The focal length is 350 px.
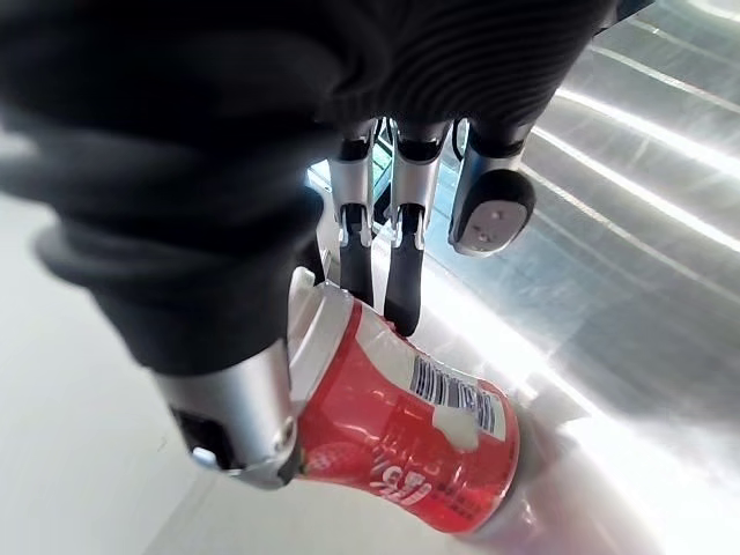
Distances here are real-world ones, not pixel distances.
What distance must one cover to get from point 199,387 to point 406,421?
0.065 metres

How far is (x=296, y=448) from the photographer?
0.087 metres

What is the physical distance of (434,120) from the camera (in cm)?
8.2

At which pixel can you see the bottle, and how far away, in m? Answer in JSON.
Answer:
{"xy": [405, 429], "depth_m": 0.108}

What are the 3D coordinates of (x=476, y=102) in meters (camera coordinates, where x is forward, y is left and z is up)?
(0.078, -0.026, 0.042)

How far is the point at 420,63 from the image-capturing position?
0.218 feet

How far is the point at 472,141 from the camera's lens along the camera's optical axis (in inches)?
4.36

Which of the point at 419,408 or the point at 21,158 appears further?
the point at 419,408

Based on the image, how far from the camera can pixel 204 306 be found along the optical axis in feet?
0.198

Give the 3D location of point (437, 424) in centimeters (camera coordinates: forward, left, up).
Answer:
(11.4, -2.5, -4.4)

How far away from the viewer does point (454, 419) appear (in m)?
0.118

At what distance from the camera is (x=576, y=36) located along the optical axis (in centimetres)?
6.5

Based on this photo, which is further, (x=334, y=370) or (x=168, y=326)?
(x=334, y=370)

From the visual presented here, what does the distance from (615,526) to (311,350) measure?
0.210 m

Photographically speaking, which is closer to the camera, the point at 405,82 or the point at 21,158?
the point at 21,158

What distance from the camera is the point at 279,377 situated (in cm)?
7.6

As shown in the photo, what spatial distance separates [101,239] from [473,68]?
0.073m

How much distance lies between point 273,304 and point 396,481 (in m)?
0.075
